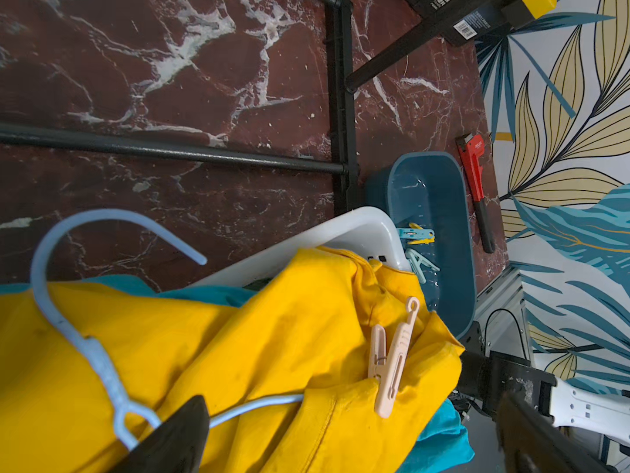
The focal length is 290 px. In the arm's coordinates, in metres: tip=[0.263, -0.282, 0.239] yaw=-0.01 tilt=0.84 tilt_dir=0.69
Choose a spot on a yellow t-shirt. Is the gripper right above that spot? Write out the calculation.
Yellow t-shirt: at (26, 441)
Where the gripper would land: (255, 346)
Gap right in the picture ≈ -0.083 m
Gap up in the picture ≈ -0.019 m
Picture right, in the arm's axes = (cos(yaw), sin(yaw)) = (cos(-0.01), sin(-0.01)) = (1.000, -0.010)
Picture up, in the arm's axes = (-sin(yaw), cos(yaw)) = (0.010, 1.000)
Move = gap right × picture right + gap up × picture up = -0.083 × (1.000, -0.010) + (-0.019) × (0.010, 1.000) = (-0.083, -0.018) m
Goal = tip + move = (0.263, -0.282) + (-0.083, -0.018) = (0.180, -0.300) m
Length of the move = √((-0.083)² + (-0.018)²) = 0.085 m
Lined up (within 0.02 m)? 0.085 ≥ 0.02, so no
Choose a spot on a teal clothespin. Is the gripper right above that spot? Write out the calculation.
Teal clothespin: at (418, 261)
Where the gripper would land: (255, 346)
Gap right in the picture ≈ 0.301 m
Gap up in the picture ≈ 0.032 m
Picture right, in the arm's axes = (cos(yaw), sin(yaw)) = (cos(-0.01), sin(-0.01)) = (1.000, -0.010)
Picture up, in the arm's axes = (-sin(yaw), cos(yaw)) = (0.010, 1.000)
Move = gap right × picture right + gap up × picture up = 0.301 × (1.000, -0.010) + 0.032 × (0.010, 1.000) = (0.301, 0.029) m
Goal = tip + move = (0.263, -0.282) + (0.301, 0.029) = (0.564, -0.253) m
Length of the move = √(0.301² + 0.029²) = 0.302 m
Lined up (within 0.02 m)? 0.302 ≥ 0.02, so no
